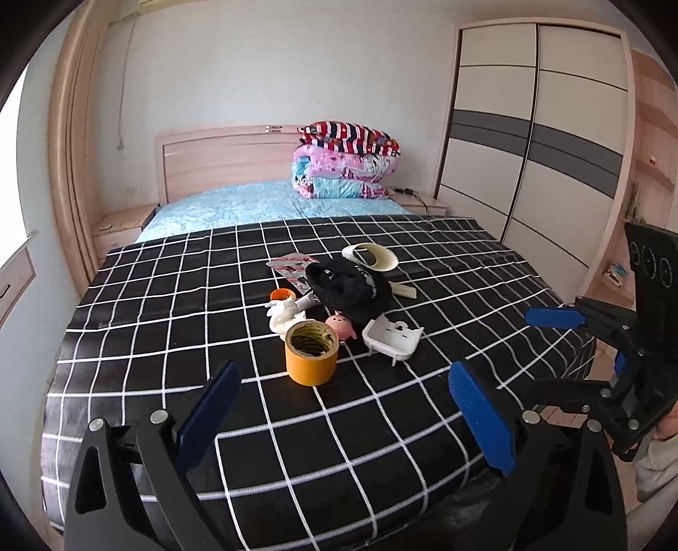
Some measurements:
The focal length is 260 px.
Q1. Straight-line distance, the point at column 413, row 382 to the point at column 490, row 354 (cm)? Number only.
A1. 11.1

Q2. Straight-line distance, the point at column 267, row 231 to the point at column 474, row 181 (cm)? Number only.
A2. 200.6

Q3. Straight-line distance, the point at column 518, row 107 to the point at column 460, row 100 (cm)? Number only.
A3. 61.8

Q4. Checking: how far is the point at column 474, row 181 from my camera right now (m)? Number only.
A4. 1.830

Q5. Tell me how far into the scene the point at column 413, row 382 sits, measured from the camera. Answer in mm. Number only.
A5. 230

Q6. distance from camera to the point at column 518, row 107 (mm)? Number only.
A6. 1225

